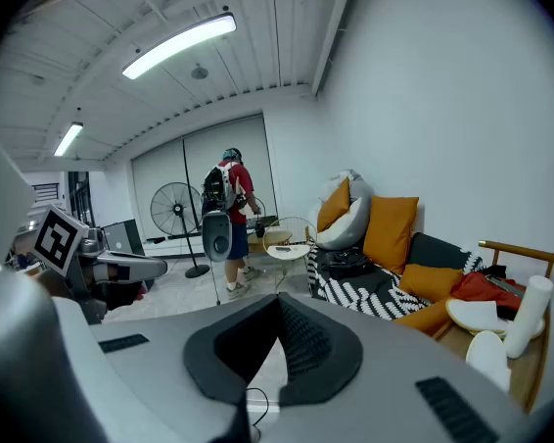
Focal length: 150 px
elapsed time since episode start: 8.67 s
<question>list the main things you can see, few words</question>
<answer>person with backpack, fan, pillows, small table, chair, ceiling lights, fiducial marker</answer>
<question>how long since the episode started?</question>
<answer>It's been 8.67 s since the episode started.</answer>
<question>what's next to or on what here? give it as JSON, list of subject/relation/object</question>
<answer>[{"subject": "standing fan", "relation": "next to", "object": "person"}, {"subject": "backpack", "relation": "on", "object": "person"}, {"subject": "orange pillow", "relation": "next to", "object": "white wall"}]</answer>
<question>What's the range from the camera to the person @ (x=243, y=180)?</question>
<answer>139 cm</answer>
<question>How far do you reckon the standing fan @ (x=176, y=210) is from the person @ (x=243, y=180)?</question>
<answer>124 cm</answer>
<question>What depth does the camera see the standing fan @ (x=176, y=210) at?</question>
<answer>189 cm</answer>
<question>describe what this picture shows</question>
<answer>A fisheye view of a white-walled room where a person in a red shirt and backpack stands near a fan, with a seating area with orange pillows on the right and part of a gray gripper in the foreground.</answer>
